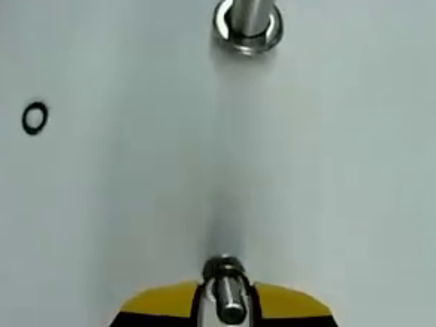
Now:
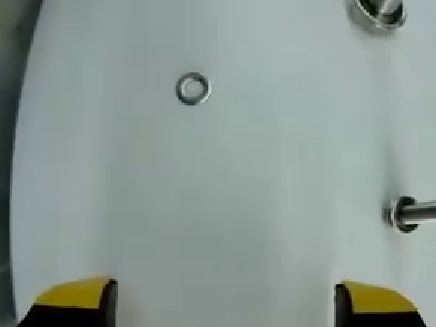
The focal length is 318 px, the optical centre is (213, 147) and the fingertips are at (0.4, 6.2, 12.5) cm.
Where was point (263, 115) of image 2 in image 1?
[92, 151]
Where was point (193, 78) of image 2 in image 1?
[37, 107]
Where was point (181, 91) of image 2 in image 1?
[26, 120]
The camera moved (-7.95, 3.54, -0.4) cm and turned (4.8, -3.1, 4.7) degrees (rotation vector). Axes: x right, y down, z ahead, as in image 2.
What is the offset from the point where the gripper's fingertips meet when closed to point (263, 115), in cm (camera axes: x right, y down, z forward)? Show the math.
In image 1: (92, 151)
Lens distortion: small
Without the rotation = (92, 151) rotated by (-4.8, 3.1, -4.7) degrees = (112, 186)
Shift in x = 112 − 263 = -151 px
Pixels from centre = 112 − 213 = -101 px
Depth = (focal length × move right − pixels from centre × move ahead) ÷ shift = (318 × (-7.95) − (-101) × (-0.4)) ÷ (-151) = (-2528.1 − 40.4) ÷ (-151) = -2568.5 ÷ (-151) = 17.0 cm
Right of the camera = (x − centre x) × depth ÷ focal length = (263 − 213) × 17.0 ÷ 318 = 2.7 cm
Down from the camera = (y − centre y) × depth ÷ focal length = (115 − 147) × 17.0 ÷ 318 = -1.7 cm
Offset = (right, down, depth) − fingertips = (2.7, -1.7, 17.0) − (0.4, 6.2, 12.5) = (2.3, -7.9, 4.5) cm
Between the fingers? no
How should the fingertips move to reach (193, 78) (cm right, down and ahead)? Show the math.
In image 1: (37, 107)
Lens distortion: too large to triangulate
Depth by eye ≈ 17.0 cm
Right of the camera = (x − centre x) × depth ÷ focal length = (193 − 213) × 17.0 ÷ 318 = -1.1 cm
Down from the camera = (y − centre y) × depth ÷ focal length = (78 − 147) × 17.0 ÷ 318 = -3.7 cm
Offset = (right, down, depth) − fingertips = (-1.1, -3.7, 17.0) − (0.4, 6.2, 12.5) = (-1.5, -9.9, 4.5) cm
Between the fingers? no
